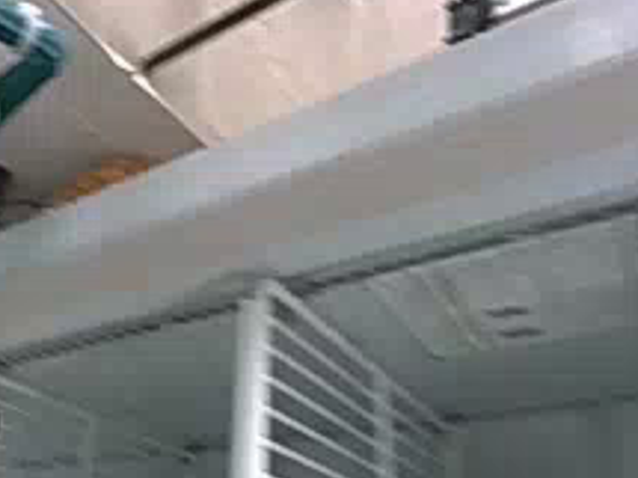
- the spot at pixel column 120, row 464 depth estimate: 684 mm
- the spot at pixel column 470, row 176 camera depth: 301 mm
- the spot at pixel column 93, row 120 range from camera: 1294 mm
- shallower of the spot at pixel column 565, row 84 and the spot at pixel column 434, row 378: the spot at pixel column 565, row 84
- depth reading for the spot at pixel column 66, row 283: 376 mm
- the spot at pixel column 34, row 176 depth value: 1440 mm
